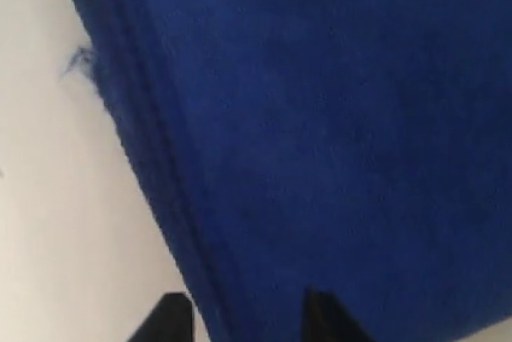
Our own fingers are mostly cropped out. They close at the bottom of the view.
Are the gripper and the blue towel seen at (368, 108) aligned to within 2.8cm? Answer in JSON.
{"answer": false}
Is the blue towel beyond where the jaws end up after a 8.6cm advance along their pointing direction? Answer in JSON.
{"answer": false}
